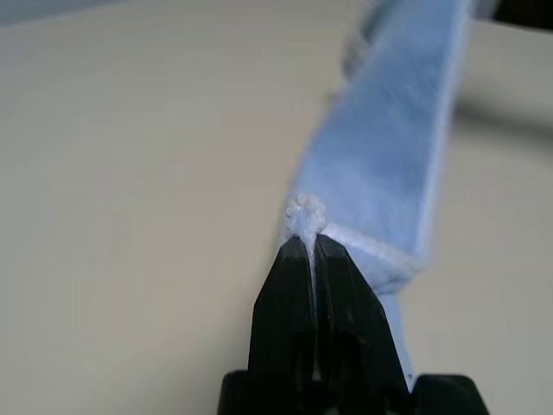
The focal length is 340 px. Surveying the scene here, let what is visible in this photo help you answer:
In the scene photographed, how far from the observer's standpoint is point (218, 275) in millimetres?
217

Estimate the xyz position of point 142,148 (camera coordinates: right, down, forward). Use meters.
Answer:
(-0.124, -0.057, 0.312)

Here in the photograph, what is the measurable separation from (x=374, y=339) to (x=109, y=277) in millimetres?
195

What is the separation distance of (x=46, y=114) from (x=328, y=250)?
0.380 meters

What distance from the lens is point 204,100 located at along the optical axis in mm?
369

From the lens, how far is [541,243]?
232 mm

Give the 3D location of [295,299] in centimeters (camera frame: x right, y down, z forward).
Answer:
(0.5, 2.2, 8.2)

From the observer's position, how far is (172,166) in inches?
11.55

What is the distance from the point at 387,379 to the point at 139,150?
298mm

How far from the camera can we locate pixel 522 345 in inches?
7.29

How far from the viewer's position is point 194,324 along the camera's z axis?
0.639ft

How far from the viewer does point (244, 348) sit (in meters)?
0.185

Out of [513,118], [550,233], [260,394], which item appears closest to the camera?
[260,394]

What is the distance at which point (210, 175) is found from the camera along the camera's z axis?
284 millimetres

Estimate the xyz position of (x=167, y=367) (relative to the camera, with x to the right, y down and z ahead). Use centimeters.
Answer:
(-5.8, 8.3, 17.9)

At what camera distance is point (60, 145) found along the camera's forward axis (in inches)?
12.46

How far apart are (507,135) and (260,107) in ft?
0.794

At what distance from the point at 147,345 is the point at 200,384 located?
0.038 metres

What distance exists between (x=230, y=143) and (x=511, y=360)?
0.843 ft

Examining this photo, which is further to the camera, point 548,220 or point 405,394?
point 548,220

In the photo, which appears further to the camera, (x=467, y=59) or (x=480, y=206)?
(x=467, y=59)

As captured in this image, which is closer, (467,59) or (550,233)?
(550,233)

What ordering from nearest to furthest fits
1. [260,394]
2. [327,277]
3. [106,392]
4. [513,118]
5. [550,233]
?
[260,394]
[327,277]
[106,392]
[550,233]
[513,118]
